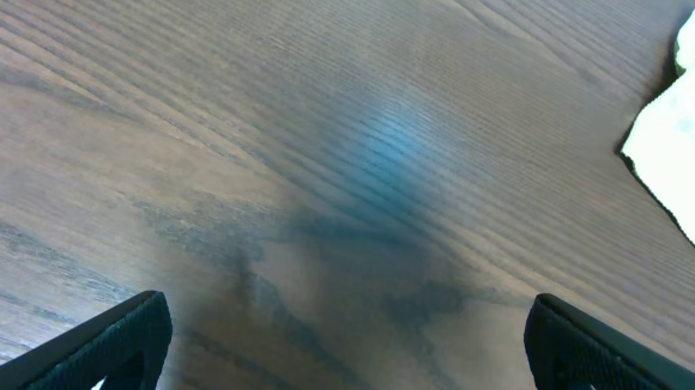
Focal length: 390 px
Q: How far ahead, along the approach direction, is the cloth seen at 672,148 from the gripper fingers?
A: Roughly 199 mm.
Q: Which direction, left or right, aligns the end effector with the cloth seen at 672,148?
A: Right, that's it.
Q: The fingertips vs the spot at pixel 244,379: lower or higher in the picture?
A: In the picture, the fingertips appear higher than the spot at pixel 244,379.
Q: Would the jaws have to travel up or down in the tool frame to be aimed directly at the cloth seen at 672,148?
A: Move the gripper down.
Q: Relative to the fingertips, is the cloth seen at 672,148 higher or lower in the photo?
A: The cloth seen at 672,148 is higher in the photo.
